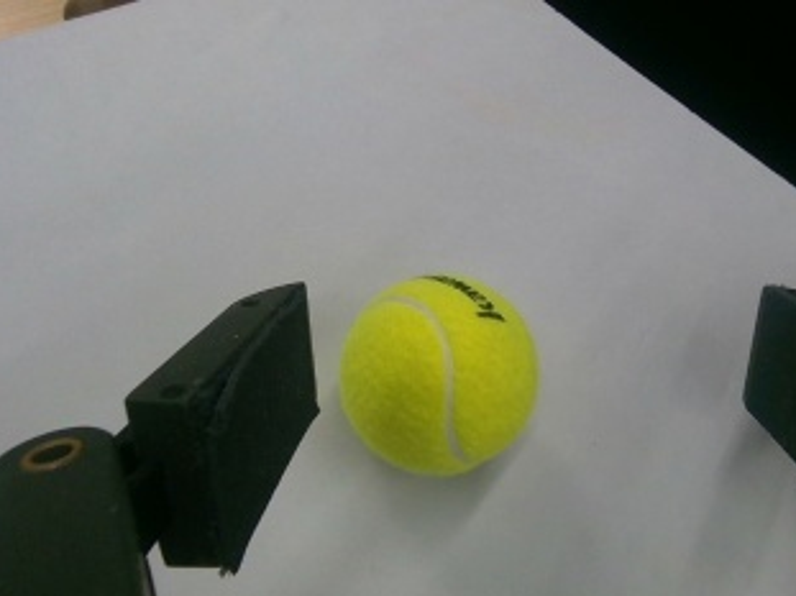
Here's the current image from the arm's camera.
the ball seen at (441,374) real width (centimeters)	6.1
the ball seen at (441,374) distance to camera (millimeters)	159
